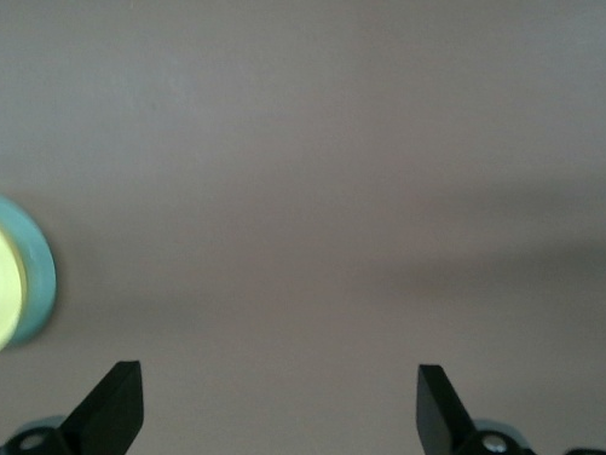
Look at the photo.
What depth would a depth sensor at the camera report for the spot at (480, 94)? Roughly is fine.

45 centimetres.

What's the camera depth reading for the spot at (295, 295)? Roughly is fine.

52 centimetres.

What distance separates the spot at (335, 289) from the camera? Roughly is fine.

51 centimetres.

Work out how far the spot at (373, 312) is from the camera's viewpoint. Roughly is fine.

51 centimetres.

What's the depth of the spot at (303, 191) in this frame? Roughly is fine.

49 centimetres.

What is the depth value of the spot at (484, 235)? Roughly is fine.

48 centimetres.

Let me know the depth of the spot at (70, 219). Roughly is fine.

53 centimetres.

